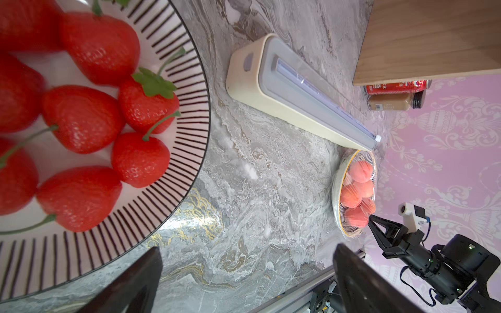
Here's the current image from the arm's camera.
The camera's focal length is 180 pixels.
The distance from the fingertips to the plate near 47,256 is 5.0 inches.
